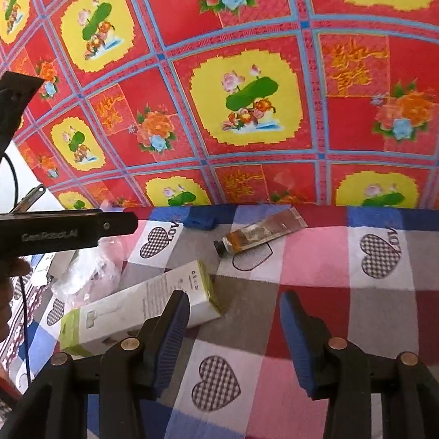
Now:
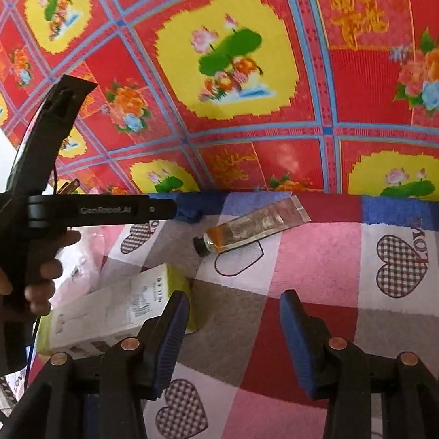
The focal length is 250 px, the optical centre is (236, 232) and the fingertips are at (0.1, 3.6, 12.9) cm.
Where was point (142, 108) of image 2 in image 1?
[169, 131]
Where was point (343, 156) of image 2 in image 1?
[332, 176]
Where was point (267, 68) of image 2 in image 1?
[279, 108]
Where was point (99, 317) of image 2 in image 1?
[135, 308]
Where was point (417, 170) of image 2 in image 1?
[389, 185]
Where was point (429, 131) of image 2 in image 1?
[399, 155]
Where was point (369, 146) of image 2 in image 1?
[352, 167]
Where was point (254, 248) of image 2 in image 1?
[264, 248]
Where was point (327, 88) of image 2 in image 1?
[323, 125]
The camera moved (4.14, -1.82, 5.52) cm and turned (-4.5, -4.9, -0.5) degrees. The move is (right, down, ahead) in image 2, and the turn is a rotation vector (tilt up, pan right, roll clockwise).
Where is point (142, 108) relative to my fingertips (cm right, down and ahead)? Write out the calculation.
Same point in image 1: (169, 131)
Lens distortion: too large to triangulate
Depth by eye ≈ 22.8 cm
Right of the camera ≈ -10.0 cm
Down from the camera ≈ -13.2 cm
Offset = (right, down, depth) - fingertips = (-10.0, -13.2, 22.8) - (0.1, 3.6, 12.9) = (-10.1, -16.8, 9.9) cm
Between the fingers? no
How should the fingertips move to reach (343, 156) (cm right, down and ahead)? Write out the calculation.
Same point in image 1: (332, 176)
Lens distortion: large, but it has little effect on this depth
With the camera's turn undone = (332, 176) rotated by (4.5, 4.9, 0.5) degrees = (360, 153)
Shift in x = 360 - 343 = 17 px
Pixels from centre = 360 - 236 = 124 px
Depth = (focal length · move right - pixels from centre · move ahead) / shift = (250 · 4.14 - 124 · 5.52) / 17 = (1035 - 684.48) / 17 = 350.52 / 17 = 20.6 cm
Right of the camera ≈ 9.8 cm
Down from the camera ≈ -6.9 cm
Offset = (right, down, depth) - fingertips = (9.8, -6.9, 20.6) - (0.1, 3.6, 12.9) = (9.7, -10.5, 7.7) cm
Between the fingers? no
